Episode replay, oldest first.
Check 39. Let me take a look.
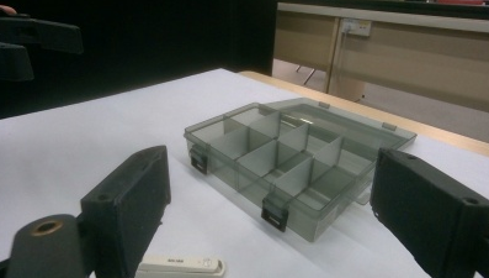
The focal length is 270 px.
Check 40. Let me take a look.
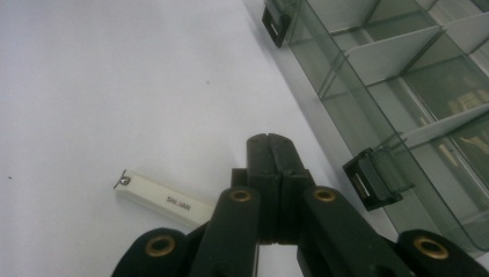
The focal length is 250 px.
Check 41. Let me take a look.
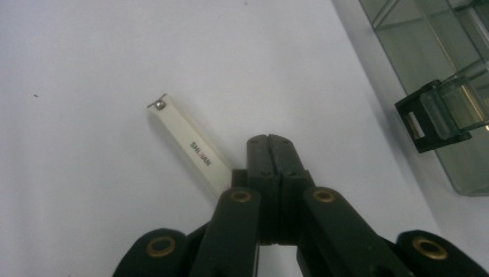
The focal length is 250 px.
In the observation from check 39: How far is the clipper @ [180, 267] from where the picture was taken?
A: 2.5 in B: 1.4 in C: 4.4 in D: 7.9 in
D
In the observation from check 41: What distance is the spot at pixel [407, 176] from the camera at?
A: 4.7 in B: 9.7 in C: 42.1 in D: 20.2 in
A
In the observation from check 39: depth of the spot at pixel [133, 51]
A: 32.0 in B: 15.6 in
A
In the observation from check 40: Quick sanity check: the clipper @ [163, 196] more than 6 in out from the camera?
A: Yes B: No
B
